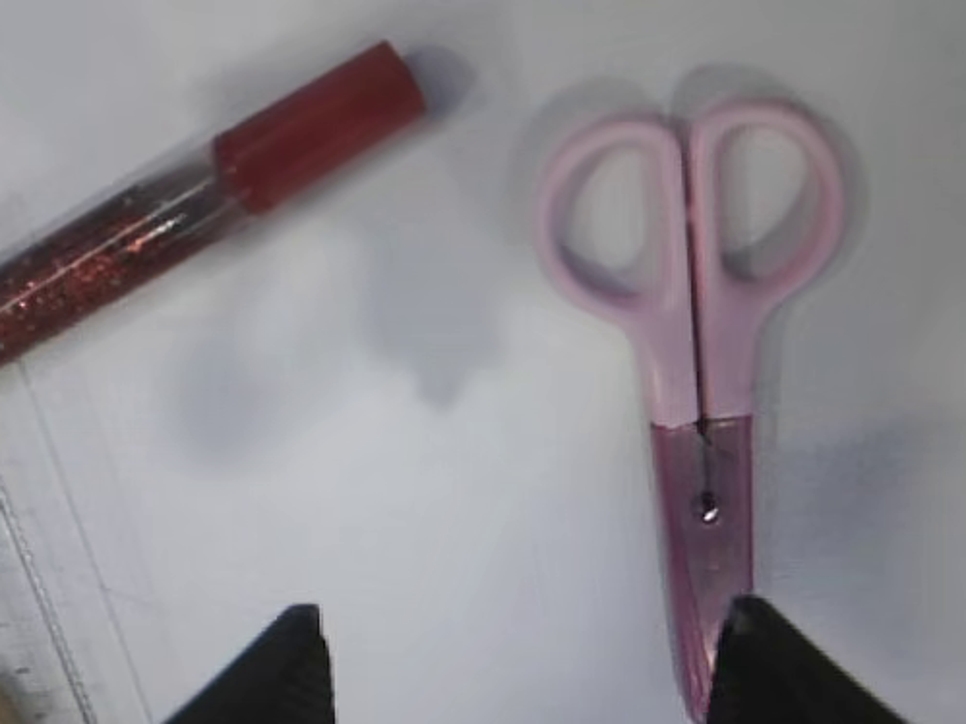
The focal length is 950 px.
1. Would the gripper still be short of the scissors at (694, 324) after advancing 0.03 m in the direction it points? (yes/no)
yes
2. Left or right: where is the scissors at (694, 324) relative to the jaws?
right
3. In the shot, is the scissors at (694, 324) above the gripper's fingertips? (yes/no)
yes
